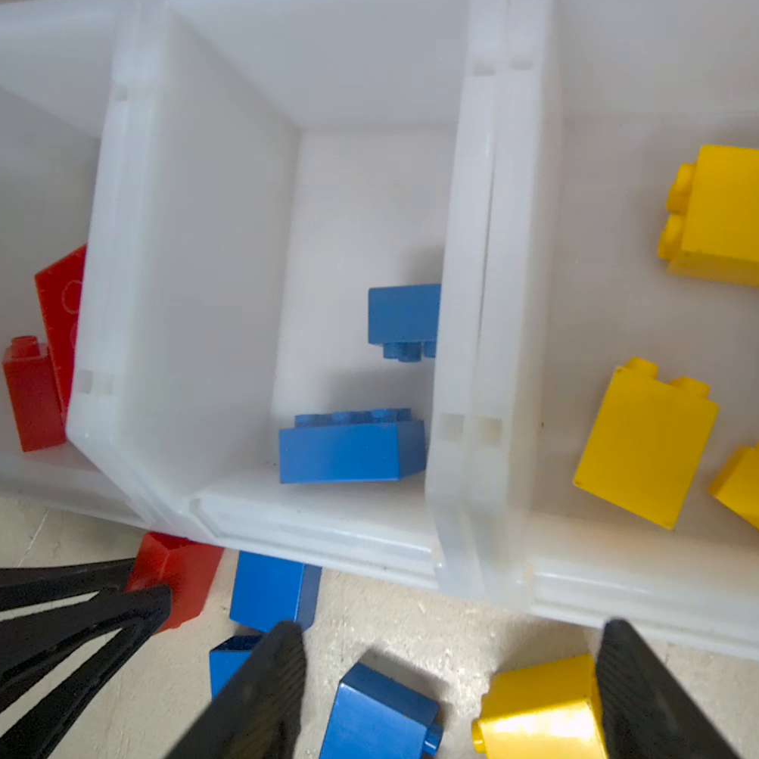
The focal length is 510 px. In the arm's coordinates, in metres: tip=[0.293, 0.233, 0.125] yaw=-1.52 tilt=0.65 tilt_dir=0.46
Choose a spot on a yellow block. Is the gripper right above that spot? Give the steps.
Yellow block: at (750, 203)
Spot straight below the gripper: (504, 573)
Error right in the image ≈ 0.073 m
Error up in the image ≈ 0.102 m
Image right, in the arm's axes = (cos(yaw), sin(yaw)) = (cos(-1.52), sin(-1.52)) = (0.051, -0.999)
Image up, in the arm's axes = (-sin(yaw), cos(yaw)) = (0.999, 0.051)
Move = error right · image right + error up · image up = 0.073 · (0.051, -0.999) + 0.102 · (0.999, 0.051) = (0.106, -0.068) m
Goal = tip + move = (0.293, 0.233) + (0.106, -0.068) = (0.399, 0.165) m
Length of the move = √(0.106² + (-0.068)²) = 0.126 m
Lined up (within 0.02 m)? 0.126 ≥ 0.02, so no
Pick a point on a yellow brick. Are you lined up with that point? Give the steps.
Yellow brick: at (654, 421)
Spot straight below the gripper: (504, 573)
Error right in the image ≈ 0.043 m
Error up in the image ≈ 0.042 m
Image right, in the arm's axes = (cos(yaw), sin(yaw)) = (cos(-1.52), sin(-1.52)) = (0.051, -0.999)
Image up, in the arm's axes = (-sin(yaw), cos(yaw)) = (0.999, 0.051)
Move = error right · image right + error up · image up = 0.043 · (0.051, -0.999) + 0.042 · (0.999, 0.051) = (0.044, -0.041) m
Goal = tip + move = (0.293, 0.233) + (0.044, -0.041) = (0.337, 0.192) m
Length of the move = √(0.044² + (-0.041)²) = 0.060 m
Lined up (within 0.02 m)? 0.060 ≥ 0.02, so no
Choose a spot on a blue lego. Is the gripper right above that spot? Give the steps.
Blue lego: at (381, 739)
Spot straight below the gripper: (504, 573)
Error right in the image ≈ -0.057 m
Error up in the image ≈ -0.072 m
Image right, in the arm's axes = (cos(yaw), sin(yaw)) = (cos(-1.52), sin(-1.52)) = (0.051, -0.999)
Image up, in the arm's axes = (-sin(yaw), cos(yaw)) = (0.999, 0.051)
Move = error right · image right + error up · image up = -0.057 · (0.051, -0.999) + (-0.072) · (0.999, 0.051) = (-0.075, 0.053) m
Goal = tip + move = (0.293, 0.233) + (-0.075, 0.053) = (0.218, 0.286) m
Length of the move = √((-0.075)² + 0.053²) = 0.092 m
Lined up (within 0.02 m)? 0.092 ≥ 0.02, so no
